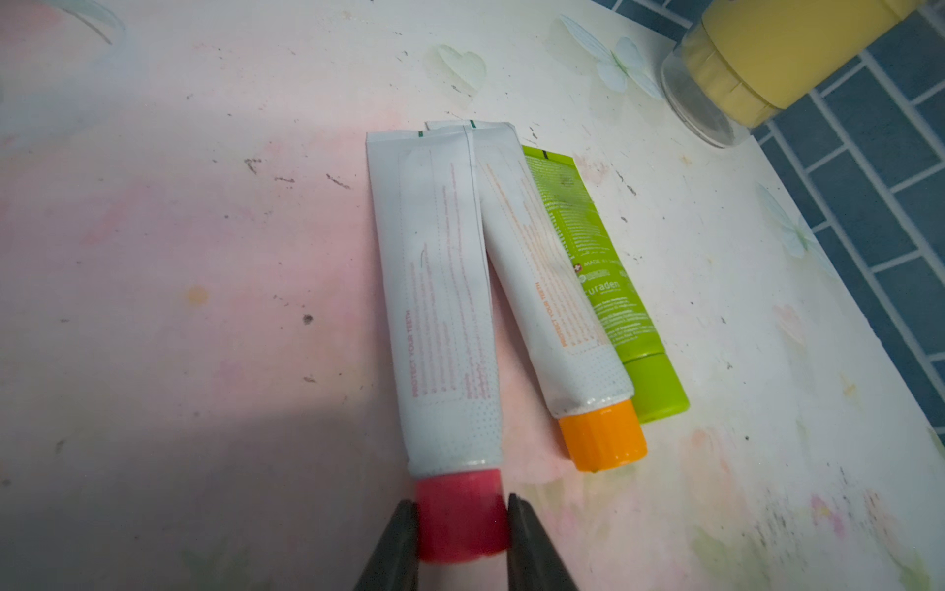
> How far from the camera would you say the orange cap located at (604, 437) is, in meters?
approx. 0.116 meters
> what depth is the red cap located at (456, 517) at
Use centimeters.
approx. 8.4 centimeters
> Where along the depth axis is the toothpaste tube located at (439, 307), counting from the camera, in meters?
approx. 0.112 meters
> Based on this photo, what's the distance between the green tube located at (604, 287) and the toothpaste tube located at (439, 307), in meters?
approx. 0.083 meters
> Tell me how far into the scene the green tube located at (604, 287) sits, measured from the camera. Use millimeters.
approx. 151 millimeters
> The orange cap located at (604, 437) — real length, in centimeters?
approx. 2.7 centimeters
